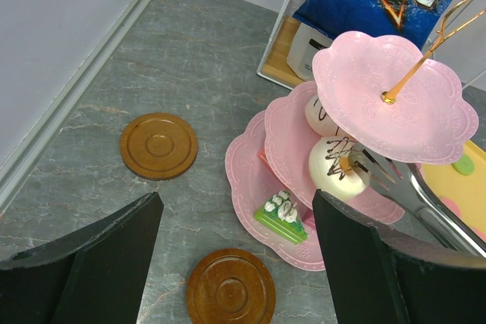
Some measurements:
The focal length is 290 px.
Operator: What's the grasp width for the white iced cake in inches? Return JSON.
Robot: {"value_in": 2.0}
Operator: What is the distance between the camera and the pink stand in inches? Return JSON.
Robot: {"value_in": 11.1}
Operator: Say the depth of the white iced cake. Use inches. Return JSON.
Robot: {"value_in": 11.0}
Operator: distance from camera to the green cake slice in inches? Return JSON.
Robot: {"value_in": 14.8}
